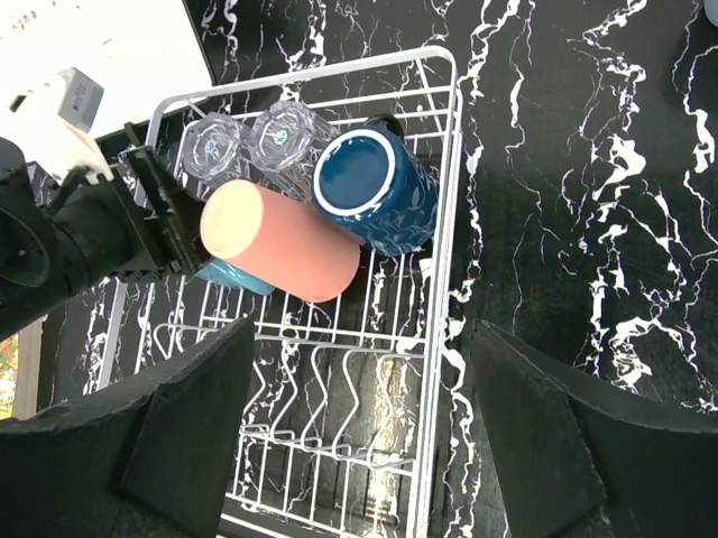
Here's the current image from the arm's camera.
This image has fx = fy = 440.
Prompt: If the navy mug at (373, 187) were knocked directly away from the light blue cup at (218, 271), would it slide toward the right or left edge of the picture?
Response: right

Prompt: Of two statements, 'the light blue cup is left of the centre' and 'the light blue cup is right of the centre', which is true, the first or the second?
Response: the first

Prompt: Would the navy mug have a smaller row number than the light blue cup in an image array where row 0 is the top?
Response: yes

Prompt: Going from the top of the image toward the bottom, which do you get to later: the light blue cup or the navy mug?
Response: the light blue cup

